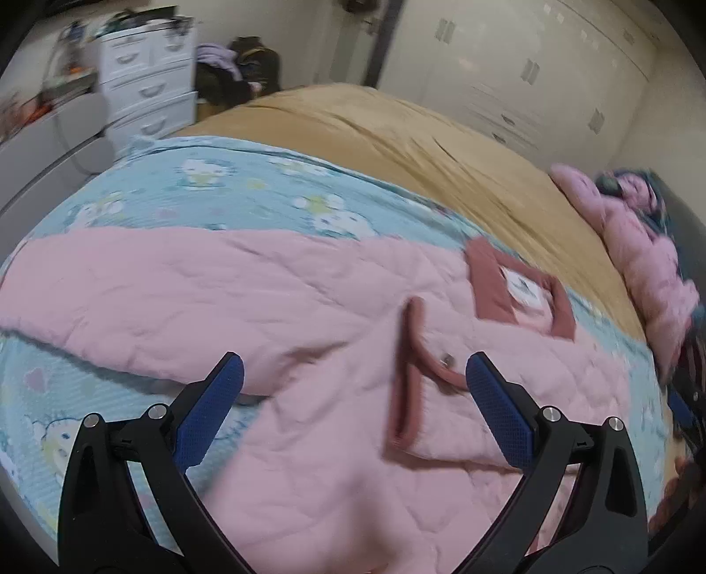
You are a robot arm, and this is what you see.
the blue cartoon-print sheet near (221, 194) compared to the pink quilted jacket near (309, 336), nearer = The pink quilted jacket
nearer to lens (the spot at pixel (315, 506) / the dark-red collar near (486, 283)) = The spot at pixel (315, 506)
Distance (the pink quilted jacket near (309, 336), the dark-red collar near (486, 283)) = 0.24 m
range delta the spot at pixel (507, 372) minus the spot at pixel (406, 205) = -0.23 m
